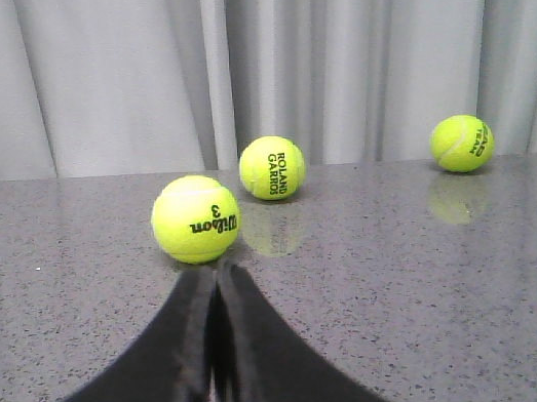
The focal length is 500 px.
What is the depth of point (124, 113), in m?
0.65
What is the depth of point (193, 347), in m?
0.08
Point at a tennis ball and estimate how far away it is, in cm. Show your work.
Position in the image: (195, 214)
Endpoints: (165, 251), (224, 187)
Apparent size = √((224 - 165)² + (251 - 187)²) = 87 px
Actual size ≈ 6.7 cm
Distance from the camera = focal length · actual size / apparent size = 500 · 6.7 / 87 = 38.5 cm
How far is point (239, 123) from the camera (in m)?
0.67
